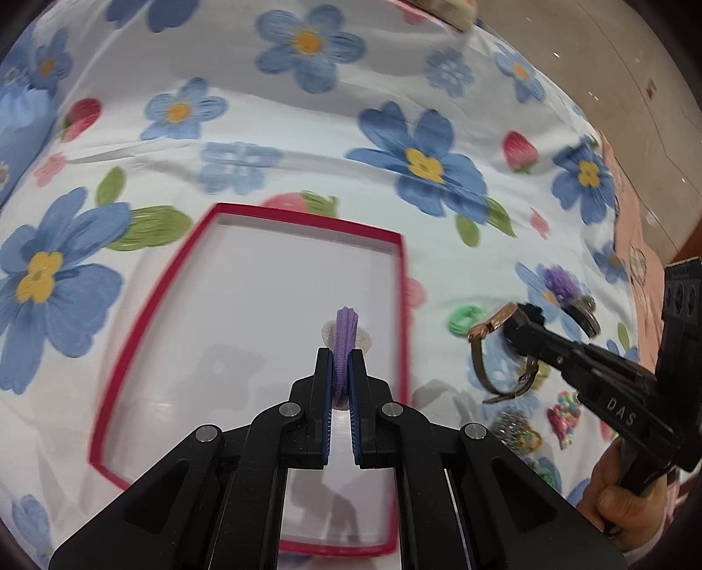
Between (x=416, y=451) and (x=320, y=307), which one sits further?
(x=320, y=307)

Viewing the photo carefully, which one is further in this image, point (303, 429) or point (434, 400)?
point (434, 400)

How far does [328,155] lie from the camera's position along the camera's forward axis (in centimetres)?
36.4

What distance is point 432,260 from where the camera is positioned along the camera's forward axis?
0.306 m

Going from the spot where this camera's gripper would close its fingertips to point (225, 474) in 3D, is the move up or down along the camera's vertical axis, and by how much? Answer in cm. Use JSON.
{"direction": "down", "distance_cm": 1.7}

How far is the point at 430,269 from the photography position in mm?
297

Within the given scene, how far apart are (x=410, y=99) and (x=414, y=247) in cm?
31.0

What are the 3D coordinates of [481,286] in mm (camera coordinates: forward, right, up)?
(299, 175, 2)

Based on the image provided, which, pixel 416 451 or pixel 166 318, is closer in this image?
pixel 416 451

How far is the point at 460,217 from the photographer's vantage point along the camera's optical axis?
37.8 cm

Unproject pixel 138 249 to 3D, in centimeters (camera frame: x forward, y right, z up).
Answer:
(22.7, -21.0, 4.1)

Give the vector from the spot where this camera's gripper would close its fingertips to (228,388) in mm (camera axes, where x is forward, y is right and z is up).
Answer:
(51, -82, -40)

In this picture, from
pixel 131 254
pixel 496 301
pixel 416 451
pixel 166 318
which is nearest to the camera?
pixel 416 451

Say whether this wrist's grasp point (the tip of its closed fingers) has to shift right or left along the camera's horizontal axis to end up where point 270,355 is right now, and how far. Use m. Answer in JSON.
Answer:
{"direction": "left", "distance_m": 0.054}

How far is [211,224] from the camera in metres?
0.270

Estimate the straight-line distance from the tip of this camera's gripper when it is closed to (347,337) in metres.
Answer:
0.017

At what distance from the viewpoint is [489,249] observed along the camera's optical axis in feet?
1.169

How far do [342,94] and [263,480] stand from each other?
1.586 feet

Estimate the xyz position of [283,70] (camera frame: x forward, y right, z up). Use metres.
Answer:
(0.316, -0.086, 0.342)

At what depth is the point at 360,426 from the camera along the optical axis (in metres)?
0.074

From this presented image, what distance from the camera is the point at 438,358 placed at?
0.760 feet

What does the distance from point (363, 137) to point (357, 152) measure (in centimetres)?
4.5

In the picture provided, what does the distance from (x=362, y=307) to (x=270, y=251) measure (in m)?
0.109

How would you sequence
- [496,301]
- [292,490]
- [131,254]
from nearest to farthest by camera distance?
[292,490], [131,254], [496,301]

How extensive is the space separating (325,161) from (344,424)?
1.051 ft

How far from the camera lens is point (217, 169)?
0.307m
